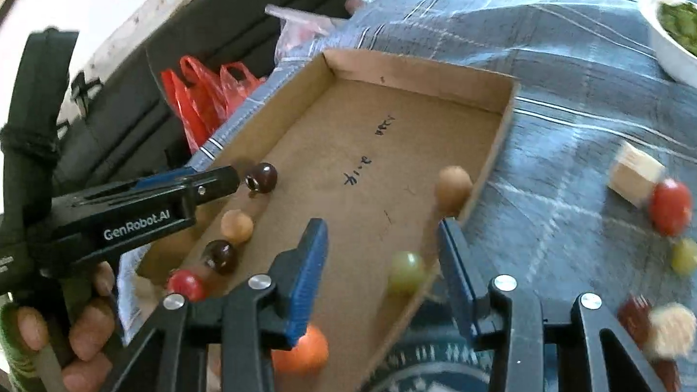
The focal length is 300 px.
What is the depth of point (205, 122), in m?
0.849
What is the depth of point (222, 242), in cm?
19.5
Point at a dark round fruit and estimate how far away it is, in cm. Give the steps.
Position in the image: (261, 178)
Endpoints: (260, 162), (260, 193)
Size in the image = 193 − 162 = 31 px
True size ≈ 2.5 cm
Depth = focal length × true size ÷ size in the image = 300 × 2.5 ÷ 31 = 24.2 cm
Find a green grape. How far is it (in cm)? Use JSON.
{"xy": [406, 272], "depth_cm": 15.0}
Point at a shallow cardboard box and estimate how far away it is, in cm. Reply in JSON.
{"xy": [418, 79], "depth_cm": 24.8}
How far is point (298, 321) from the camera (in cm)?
6.9
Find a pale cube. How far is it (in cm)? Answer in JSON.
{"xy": [632, 174], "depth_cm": 13.0}
